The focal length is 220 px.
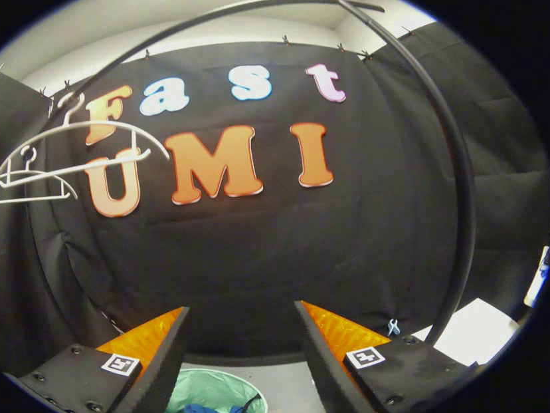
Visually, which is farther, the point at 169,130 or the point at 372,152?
the point at 372,152

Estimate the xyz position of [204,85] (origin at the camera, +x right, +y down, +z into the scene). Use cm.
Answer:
(-29.4, -65.1, 80.7)

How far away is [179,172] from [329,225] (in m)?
0.66

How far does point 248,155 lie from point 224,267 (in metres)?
0.52

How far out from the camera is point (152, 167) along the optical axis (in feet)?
2.42

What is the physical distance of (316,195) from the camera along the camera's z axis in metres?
0.88

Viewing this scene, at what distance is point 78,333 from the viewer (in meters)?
0.52

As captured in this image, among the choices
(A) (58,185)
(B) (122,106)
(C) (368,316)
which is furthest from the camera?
(C) (368,316)

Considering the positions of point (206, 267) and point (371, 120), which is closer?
point (206, 267)

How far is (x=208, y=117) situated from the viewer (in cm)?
79.7

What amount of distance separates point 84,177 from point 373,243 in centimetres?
137.9

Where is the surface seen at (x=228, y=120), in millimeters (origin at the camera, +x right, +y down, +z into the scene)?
(-181, -411, 811)

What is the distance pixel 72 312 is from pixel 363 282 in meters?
1.45

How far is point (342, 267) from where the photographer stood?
0.90 m

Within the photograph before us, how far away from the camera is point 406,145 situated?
1.01 m

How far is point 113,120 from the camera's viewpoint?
700mm

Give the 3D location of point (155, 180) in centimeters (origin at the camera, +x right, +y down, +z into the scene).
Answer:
(-46.5, -12.3, 74.0)

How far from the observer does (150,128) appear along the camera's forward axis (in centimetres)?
74.4

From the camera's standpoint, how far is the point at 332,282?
88.8 cm

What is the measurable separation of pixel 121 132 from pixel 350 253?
1.20 meters

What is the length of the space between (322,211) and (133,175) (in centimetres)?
80.6

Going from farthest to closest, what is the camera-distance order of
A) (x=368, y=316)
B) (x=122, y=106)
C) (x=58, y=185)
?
(x=368, y=316) → (x=122, y=106) → (x=58, y=185)

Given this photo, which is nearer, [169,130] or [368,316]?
[169,130]
